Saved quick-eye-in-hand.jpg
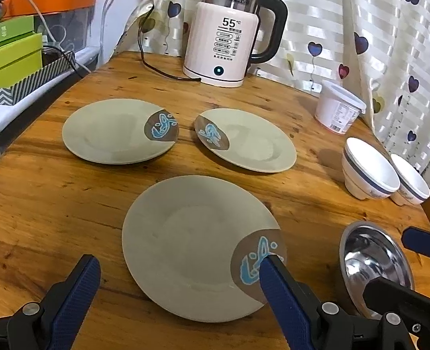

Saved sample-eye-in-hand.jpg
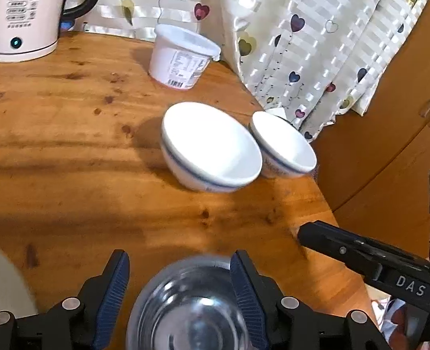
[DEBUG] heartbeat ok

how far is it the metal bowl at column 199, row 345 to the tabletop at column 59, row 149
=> I'd say 0.233 m.
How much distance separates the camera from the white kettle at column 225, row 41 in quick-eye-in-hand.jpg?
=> Looks like 0.452 m.
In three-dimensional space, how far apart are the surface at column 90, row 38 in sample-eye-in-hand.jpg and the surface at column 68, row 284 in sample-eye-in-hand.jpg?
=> 0.498 m or so.
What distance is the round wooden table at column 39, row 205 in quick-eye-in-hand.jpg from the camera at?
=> I'd estimate 0.196 m.
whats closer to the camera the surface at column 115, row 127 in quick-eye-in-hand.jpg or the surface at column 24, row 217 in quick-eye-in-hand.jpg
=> The surface at column 24, row 217 in quick-eye-in-hand.jpg, I think.
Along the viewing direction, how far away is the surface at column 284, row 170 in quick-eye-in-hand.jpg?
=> It's roughly 0.306 m from the lens.
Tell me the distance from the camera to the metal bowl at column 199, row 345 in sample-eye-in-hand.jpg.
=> Roughly 0.165 m.
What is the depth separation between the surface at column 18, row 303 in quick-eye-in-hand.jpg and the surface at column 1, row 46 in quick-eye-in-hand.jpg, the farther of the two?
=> I'd say 0.154 m.
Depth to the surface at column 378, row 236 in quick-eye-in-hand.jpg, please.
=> Looks like 0.240 m.
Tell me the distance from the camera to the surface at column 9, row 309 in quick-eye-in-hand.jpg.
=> Maybe 0.117 m.
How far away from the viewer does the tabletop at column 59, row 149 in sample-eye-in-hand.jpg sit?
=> Close to 0.218 m.
